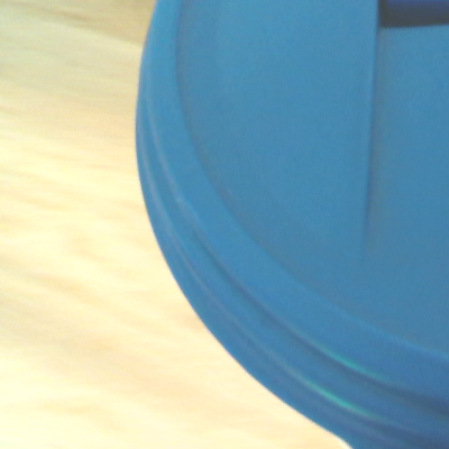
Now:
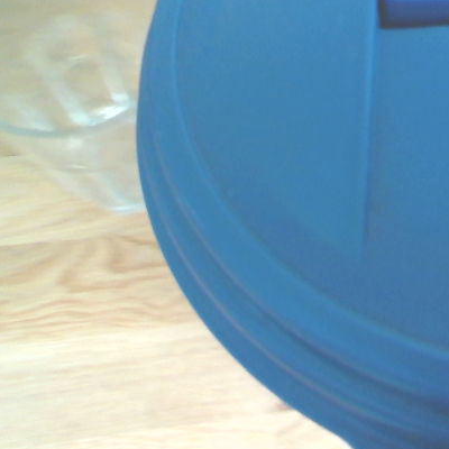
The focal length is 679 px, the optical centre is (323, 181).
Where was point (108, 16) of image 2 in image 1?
out of view
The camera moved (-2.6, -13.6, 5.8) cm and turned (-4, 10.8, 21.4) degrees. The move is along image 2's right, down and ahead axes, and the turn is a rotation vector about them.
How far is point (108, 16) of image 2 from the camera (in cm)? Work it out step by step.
In image 1: out of view, so can't triangulate
Depth ≈ 41.4 cm
